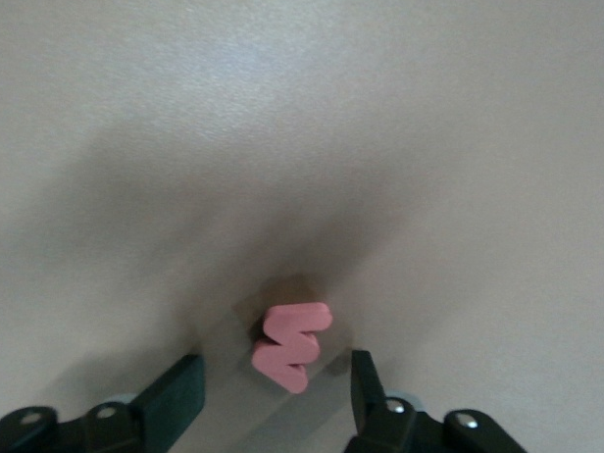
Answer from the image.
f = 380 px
(1) Depth estimate for the surface at (465, 329), please. Report lengths in cm. No need to be exact. Digits only.
Solution: 16
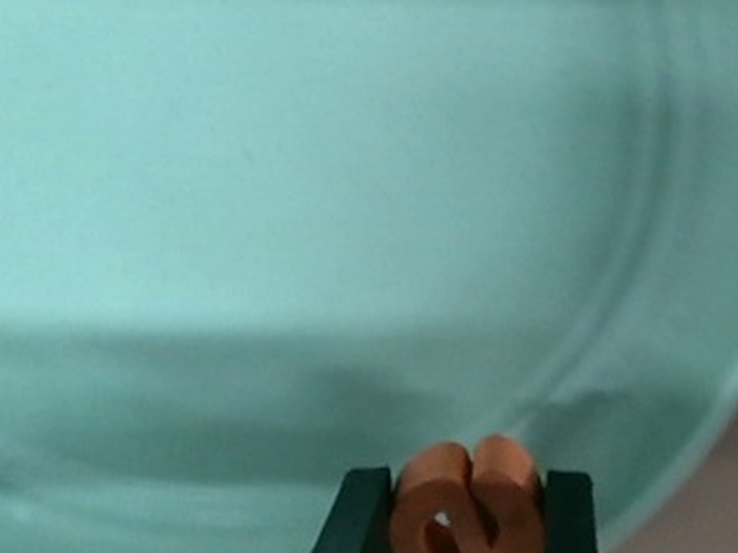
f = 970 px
(2) Depth estimate for the surface at (406, 23), please. Report lengths in cm. No need to be exact. Digits only.
Solution: 15
